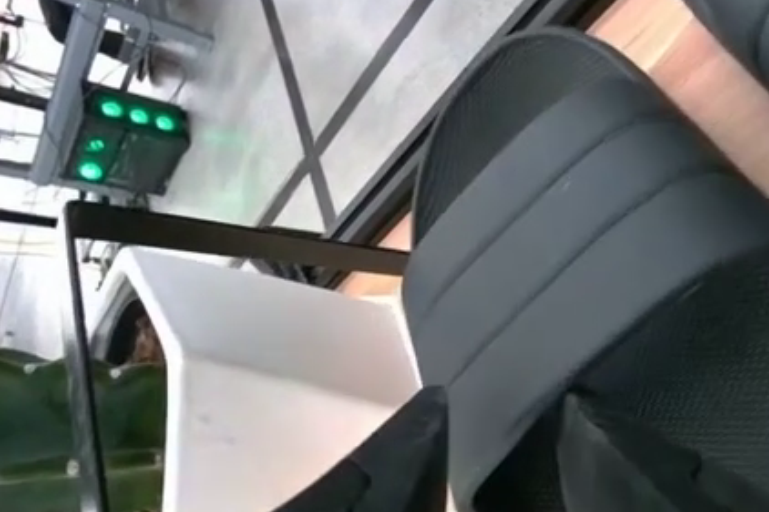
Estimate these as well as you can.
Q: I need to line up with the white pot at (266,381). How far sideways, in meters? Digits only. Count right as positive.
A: -0.070
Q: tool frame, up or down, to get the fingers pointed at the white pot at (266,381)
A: down
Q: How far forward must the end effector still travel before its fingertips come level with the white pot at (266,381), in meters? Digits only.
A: 0.090
